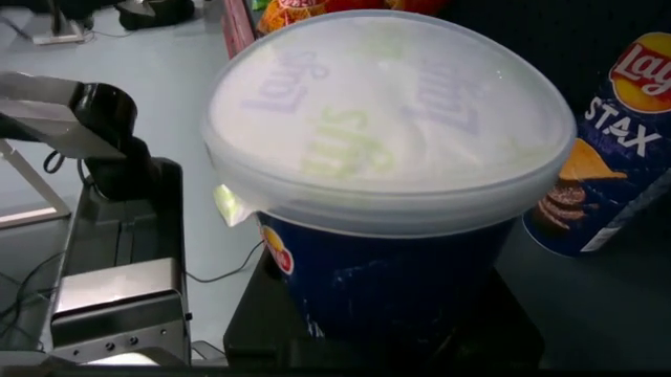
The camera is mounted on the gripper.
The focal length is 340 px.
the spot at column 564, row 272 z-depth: 27.4 centimeters
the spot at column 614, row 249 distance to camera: 29.1 centimeters
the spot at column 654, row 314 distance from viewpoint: 25.3 centimeters
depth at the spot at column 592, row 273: 27.4 centimeters
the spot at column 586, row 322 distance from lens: 24.7 centimeters
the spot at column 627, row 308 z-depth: 25.5 centimeters
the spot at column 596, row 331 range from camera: 24.3 centimeters
